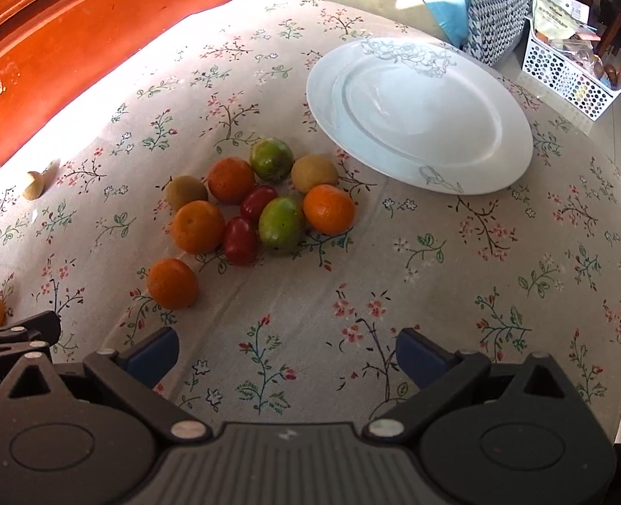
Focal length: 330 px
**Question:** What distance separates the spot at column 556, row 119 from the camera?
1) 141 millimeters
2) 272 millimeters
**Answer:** 2

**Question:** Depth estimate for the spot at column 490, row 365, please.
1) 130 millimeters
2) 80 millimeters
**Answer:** 2

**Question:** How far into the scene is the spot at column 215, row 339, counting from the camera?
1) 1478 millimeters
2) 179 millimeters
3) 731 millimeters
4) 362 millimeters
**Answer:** 2

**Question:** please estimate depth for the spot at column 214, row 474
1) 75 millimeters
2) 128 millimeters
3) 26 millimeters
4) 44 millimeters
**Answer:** 4

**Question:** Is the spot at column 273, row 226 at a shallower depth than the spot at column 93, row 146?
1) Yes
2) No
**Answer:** 1

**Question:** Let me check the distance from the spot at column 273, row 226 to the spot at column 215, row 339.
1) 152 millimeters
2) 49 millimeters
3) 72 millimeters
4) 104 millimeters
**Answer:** 3

